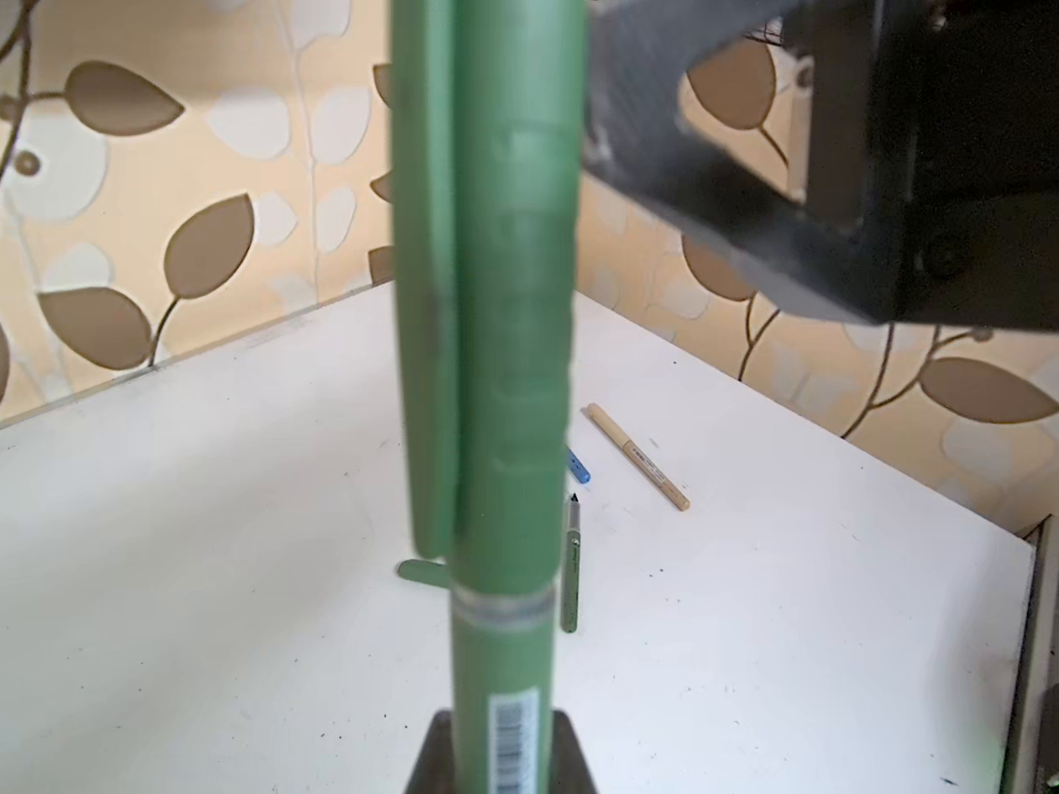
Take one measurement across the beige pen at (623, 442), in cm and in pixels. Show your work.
True span ≈ 13.8 cm
Opposite edges: (587, 405), (688, 508)
Apparent span = sqrt((688 - 587)^2 + (508 - 405)^2) = 144 px
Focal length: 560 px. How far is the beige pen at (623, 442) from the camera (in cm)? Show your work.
Distance from the camera = focal length * true span / apparent span = 560 * 13.8 / 144 = 53.7 cm
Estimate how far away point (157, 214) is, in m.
0.513
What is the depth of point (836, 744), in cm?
36.7
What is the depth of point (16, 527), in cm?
40.8
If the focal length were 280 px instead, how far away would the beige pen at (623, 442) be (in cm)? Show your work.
Distance from the camera = focal length * true span / apparent span = 280 * 13.8 / 144 = 26.8 cm
